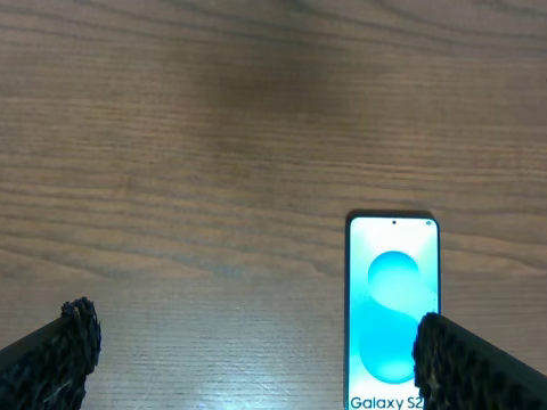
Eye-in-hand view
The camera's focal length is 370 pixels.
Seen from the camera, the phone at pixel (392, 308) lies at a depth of 29.1 centimeters.
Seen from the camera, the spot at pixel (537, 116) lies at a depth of 33.0 centimeters.
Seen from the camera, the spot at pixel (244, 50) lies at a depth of 30.5 centimeters.
